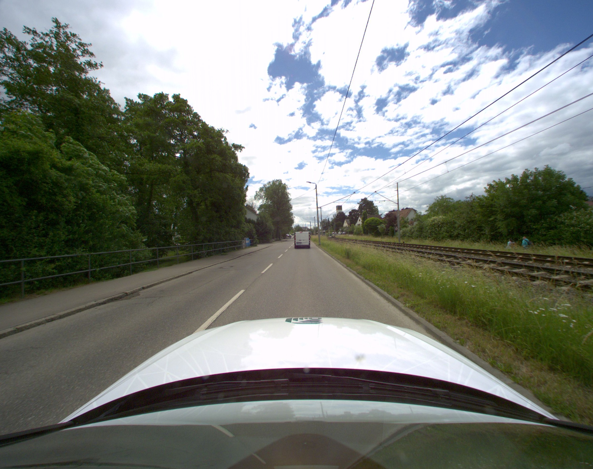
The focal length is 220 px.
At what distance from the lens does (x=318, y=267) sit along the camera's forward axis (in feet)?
34.0

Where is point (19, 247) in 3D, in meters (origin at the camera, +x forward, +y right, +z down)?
(6.48, -8.22, 0.42)

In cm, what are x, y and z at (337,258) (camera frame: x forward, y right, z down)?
(1352, 227, 150)

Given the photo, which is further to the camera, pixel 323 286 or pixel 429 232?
pixel 429 232

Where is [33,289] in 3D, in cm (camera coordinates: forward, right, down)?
(691, -833, 174)

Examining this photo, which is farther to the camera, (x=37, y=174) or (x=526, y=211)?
(x=526, y=211)

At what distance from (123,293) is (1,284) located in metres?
2.75

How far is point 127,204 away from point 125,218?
1.10m

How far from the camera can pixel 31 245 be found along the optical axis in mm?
6642

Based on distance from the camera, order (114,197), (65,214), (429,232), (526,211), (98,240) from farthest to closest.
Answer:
(429,232) > (526,211) > (114,197) > (98,240) > (65,214)

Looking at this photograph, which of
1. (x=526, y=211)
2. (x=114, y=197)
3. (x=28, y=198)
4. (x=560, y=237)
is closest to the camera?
(x=28, y=198)

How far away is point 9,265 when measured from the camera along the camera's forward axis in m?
6.24

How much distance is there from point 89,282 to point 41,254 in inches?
72.4

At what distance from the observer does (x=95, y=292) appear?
22.4ft

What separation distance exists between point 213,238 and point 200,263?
294 inches

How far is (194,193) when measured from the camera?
18.2 metres

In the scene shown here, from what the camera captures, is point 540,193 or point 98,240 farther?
point 540,193

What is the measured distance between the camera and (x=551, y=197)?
62.7 ft

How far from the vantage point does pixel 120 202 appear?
10.3m

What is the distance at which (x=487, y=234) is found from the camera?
82.5ft

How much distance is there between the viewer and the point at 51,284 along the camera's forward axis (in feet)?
23.8

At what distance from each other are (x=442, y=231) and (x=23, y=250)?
38.7 m

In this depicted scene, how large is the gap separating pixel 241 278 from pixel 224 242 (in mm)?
16879
